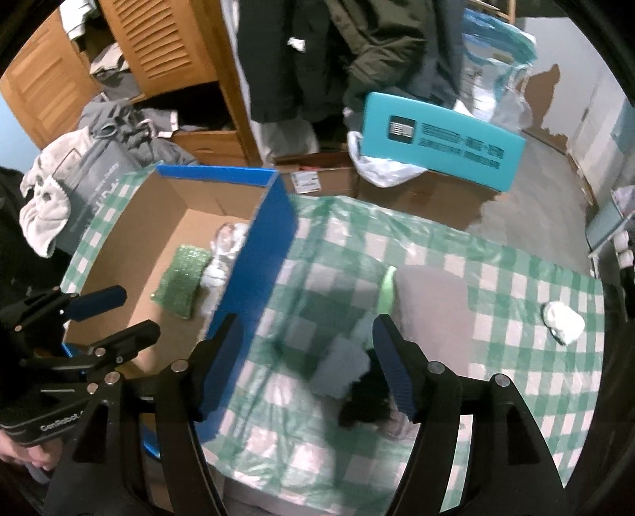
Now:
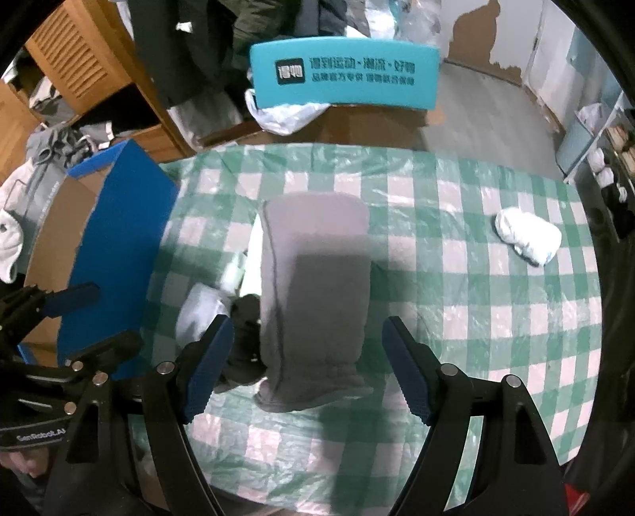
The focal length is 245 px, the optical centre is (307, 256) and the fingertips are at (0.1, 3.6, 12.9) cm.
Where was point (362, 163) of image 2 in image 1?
[467, 249]
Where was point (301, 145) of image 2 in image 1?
[423, 220]
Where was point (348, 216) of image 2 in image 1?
[457, 296]
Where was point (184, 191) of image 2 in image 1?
[306, 232]
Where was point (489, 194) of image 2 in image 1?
[543, 286]
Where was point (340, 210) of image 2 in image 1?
[452, 288]
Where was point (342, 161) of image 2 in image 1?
[453, 244]
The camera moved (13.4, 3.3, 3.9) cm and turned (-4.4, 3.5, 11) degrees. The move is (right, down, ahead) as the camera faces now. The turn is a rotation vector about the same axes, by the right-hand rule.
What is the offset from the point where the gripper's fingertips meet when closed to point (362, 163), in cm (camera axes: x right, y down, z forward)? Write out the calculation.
In image 1: (467, 249)
Lens distortion: too large to triangulate
Depth ≈ 25.9 cm
Right of the camera ≈ 6.2 cm
Down from the camera ≈ -10.5 cm
From the fingertips = (right, down, depth) − fingertips = (6.2, -10.5, 25.9) − (0.1, 3.6, 12.9) = (6.1, -14.1, 13.0) cm
Between the fingers? no
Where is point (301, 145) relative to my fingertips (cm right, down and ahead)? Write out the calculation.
In image 1: (423, 220)
Lens distortion: too large to triangulate
Depth ≈ 27.4 cm
Right of the camera ≈ -0.7 cm
Down from the camera ≈ -13.4 cm
From the fingertips = (right, down, depth) − fingertips = (-0.7, -13.4, 27.4) − (0.1, 3.6, 12.9) = (-0.8, -17.0, 14.5) cm
Between the fingers? no
